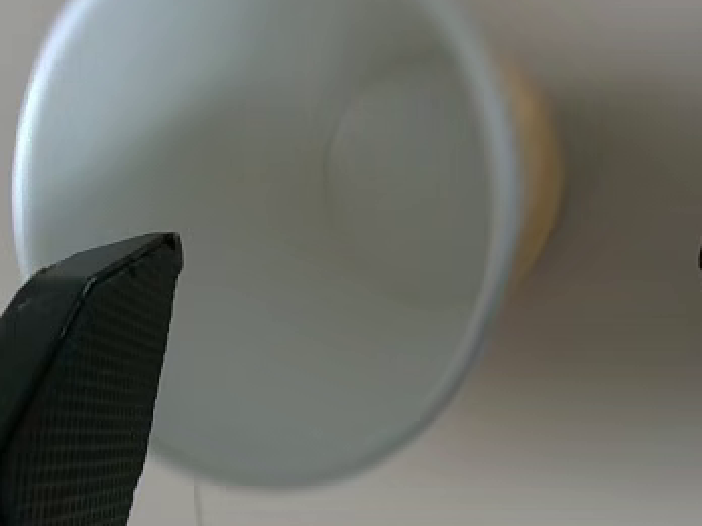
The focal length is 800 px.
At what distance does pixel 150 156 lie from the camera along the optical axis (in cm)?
13.7

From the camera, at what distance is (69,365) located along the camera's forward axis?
0.227ft

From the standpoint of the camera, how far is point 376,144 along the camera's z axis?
0.535ft

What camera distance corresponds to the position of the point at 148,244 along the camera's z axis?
0.309ft

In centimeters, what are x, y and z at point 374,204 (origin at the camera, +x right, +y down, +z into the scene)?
(0.5, -1.2, 16.5)

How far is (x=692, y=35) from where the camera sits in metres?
0.149

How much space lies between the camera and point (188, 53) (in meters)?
0.129

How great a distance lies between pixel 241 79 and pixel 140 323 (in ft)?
0.214

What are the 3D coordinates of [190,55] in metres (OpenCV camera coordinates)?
(-0.027, -0.035, 0.130)

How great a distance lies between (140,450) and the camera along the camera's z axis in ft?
0.290

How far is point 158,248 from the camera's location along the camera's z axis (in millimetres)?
96

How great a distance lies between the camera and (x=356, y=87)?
16.0 centimetres

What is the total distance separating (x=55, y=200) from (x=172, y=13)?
0.117 ft

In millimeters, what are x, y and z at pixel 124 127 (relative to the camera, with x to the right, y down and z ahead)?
(-38, -23, 131)
